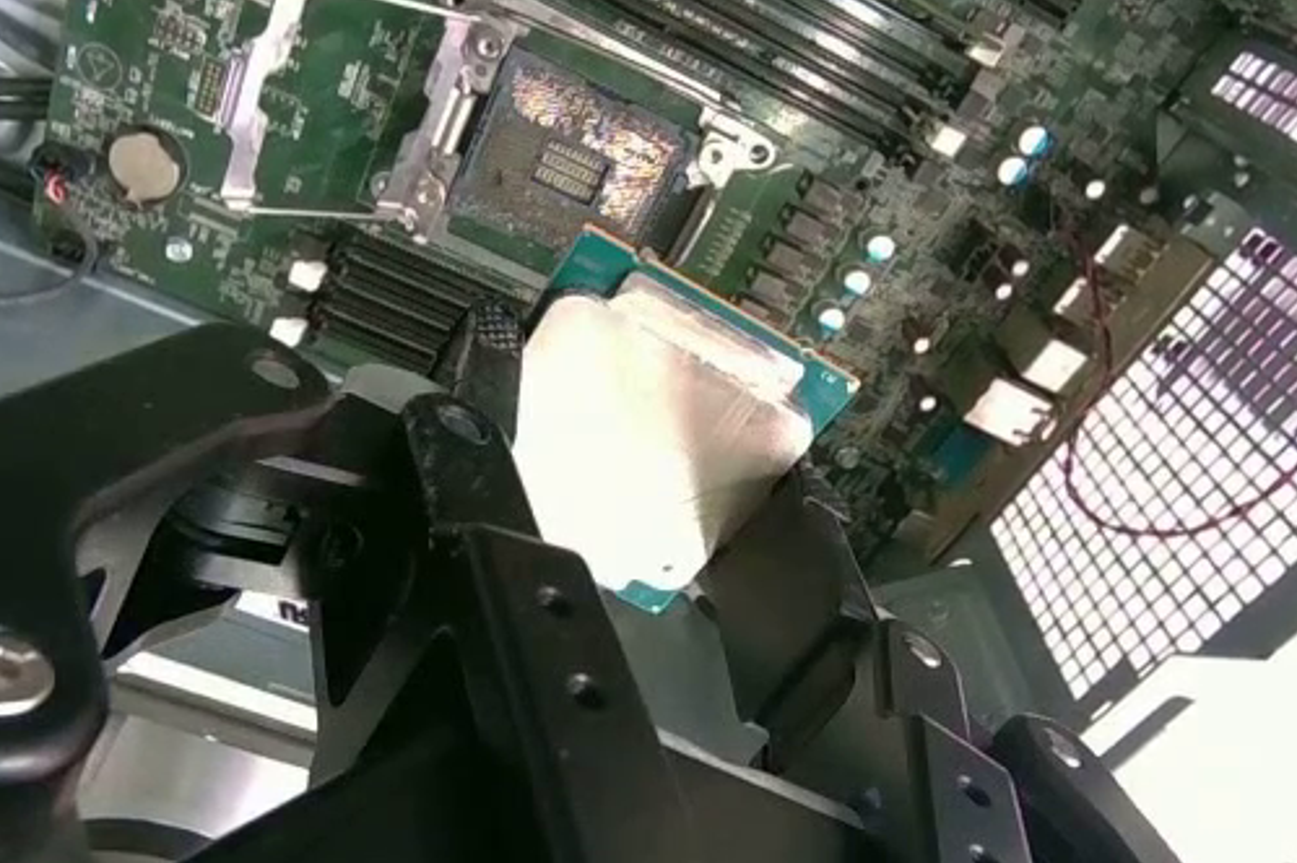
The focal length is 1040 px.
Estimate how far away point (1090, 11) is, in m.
0.272
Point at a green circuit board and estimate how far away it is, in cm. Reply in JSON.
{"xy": [882, 22], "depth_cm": 27.2}
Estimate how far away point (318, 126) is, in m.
0.295
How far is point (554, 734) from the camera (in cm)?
7.2
